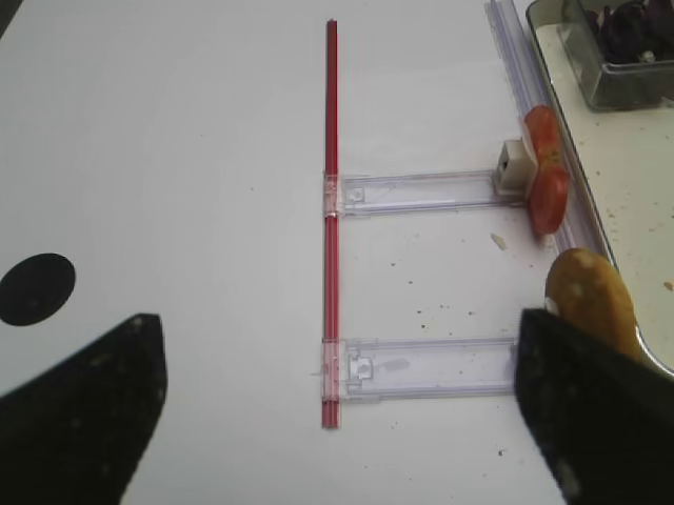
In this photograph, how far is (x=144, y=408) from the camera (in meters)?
0.110

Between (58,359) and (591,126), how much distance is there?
439 millimetres

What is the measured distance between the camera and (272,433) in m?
0.317

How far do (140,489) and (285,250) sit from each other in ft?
0.581

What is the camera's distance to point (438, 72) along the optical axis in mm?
479

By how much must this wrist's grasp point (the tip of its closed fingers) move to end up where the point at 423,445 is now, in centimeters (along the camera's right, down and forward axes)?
(4.9, 10.0, 18.4)

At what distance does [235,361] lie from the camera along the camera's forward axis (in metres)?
0.344

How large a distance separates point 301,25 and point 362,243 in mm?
275

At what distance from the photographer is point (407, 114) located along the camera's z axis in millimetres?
454

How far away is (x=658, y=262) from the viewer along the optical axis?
1.155ft

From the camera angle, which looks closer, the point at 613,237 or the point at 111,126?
the point at 613,237

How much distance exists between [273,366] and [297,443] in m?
0.051

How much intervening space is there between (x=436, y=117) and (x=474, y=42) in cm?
10.5

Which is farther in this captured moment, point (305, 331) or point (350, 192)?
point (350, 192)

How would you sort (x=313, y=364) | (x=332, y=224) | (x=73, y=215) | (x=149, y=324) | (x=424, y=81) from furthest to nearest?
1. (x=424, y=81)
2. (x=73, y=215)
3. (x=332, y=224)
4. (x=313, y=364)
5. (x=149, y=324)

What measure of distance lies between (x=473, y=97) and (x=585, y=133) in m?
0.096

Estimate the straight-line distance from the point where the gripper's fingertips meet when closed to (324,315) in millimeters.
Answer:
237

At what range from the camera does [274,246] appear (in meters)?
0.391

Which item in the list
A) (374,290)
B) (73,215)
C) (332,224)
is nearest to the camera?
(374,290)

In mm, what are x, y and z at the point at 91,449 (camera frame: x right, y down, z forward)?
(-42, 38, 89)

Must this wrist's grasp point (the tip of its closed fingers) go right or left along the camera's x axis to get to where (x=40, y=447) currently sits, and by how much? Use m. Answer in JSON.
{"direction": "left", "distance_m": 0.043}

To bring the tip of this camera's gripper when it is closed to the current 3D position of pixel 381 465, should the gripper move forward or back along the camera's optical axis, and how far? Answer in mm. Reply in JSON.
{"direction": "forward", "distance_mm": 180}

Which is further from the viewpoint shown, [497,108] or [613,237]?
[497,108]

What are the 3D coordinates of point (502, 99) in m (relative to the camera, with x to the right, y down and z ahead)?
(0.143, -0.112, 0.451)

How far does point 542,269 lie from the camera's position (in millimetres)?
359

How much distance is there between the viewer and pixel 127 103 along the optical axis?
1.630 ft

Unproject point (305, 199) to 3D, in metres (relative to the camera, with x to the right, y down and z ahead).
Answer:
(-0.026, -0.023, 0.413)
